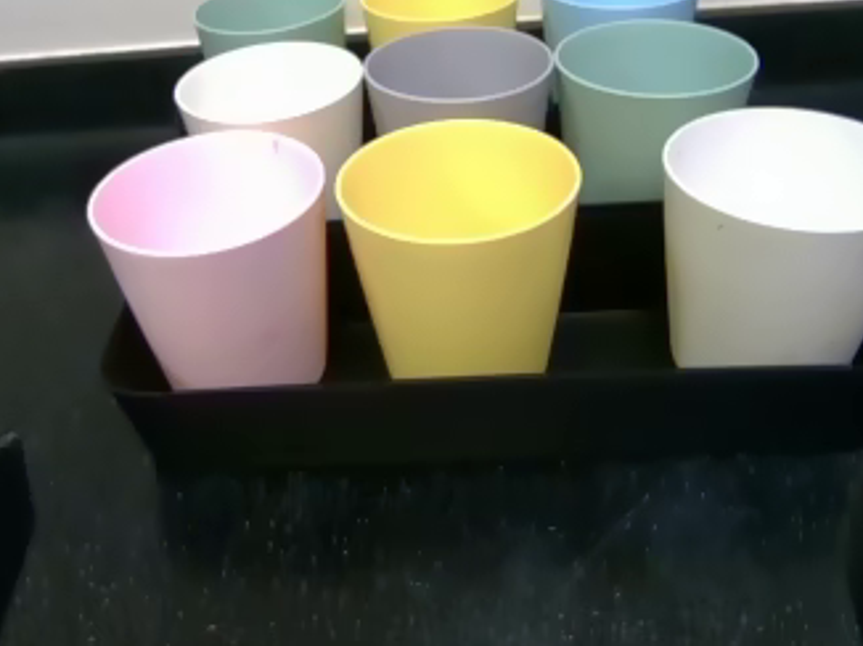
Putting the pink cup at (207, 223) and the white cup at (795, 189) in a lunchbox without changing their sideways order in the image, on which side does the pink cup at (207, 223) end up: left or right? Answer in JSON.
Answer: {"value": "left"}
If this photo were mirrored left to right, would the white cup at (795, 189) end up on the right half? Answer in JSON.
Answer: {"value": "no"}
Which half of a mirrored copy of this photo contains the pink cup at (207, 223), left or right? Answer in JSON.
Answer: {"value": "right"}
